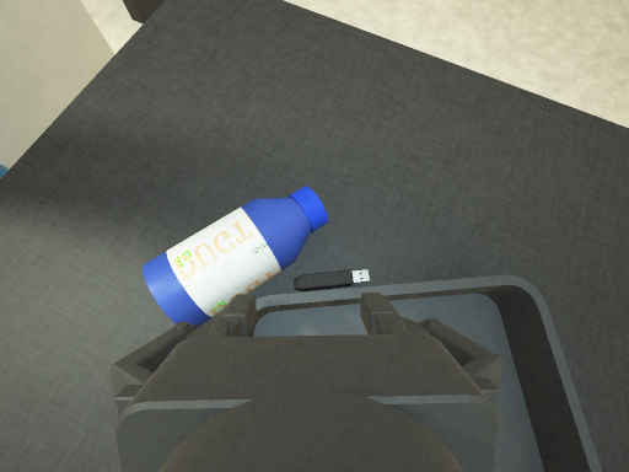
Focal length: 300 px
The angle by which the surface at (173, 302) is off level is 28°.
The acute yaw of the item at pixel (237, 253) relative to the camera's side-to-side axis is 35°.
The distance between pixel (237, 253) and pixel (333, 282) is 6.9 cm.
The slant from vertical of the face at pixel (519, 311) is 0°.
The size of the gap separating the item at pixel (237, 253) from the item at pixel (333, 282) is 1.0 cm.
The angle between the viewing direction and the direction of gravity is 19°.
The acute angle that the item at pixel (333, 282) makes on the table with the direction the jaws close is 6°.
